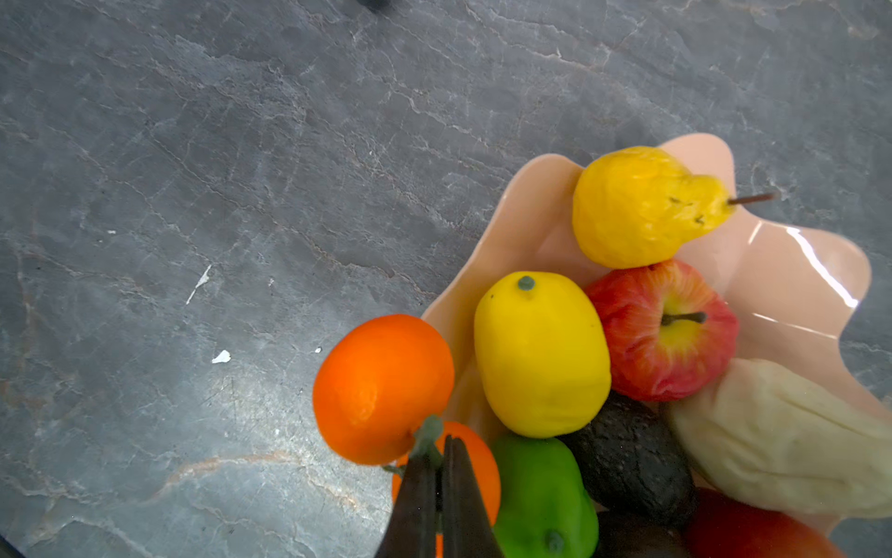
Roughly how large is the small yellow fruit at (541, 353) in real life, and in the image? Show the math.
Actual size ≈ 6.8 cm
Endpoints: (522, 272), (561, 434)
Apparent size = sqrt((561 - 522)^2 + (434 - 272)^2) = 167 px
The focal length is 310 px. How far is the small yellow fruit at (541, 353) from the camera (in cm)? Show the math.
Distance = focal length * actual size / apparent size = 310 * 6.8 / 167 = 12.6 cm
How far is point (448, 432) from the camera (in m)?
0.114
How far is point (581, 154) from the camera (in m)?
0.230
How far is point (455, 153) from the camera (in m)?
0.219
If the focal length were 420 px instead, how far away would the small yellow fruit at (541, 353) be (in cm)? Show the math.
Distance = focal length * actual size / apparent size = 420 * 6.8 / 167 = 17.1 cm
